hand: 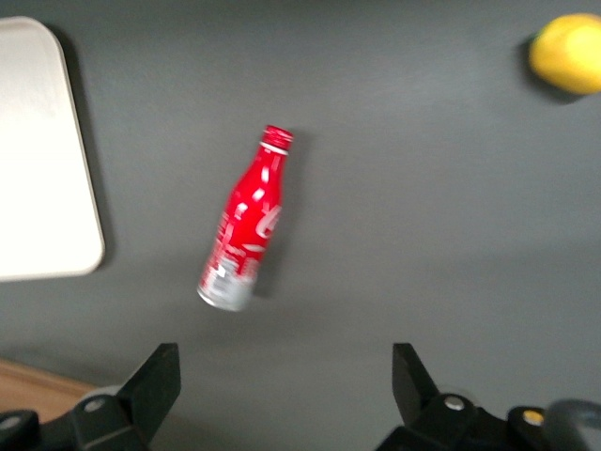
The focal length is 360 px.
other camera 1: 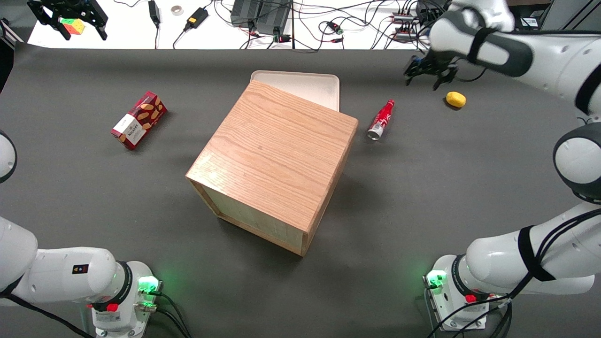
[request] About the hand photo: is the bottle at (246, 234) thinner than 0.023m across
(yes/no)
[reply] No
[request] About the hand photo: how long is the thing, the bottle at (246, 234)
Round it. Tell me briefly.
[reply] Approximately 0.19m.
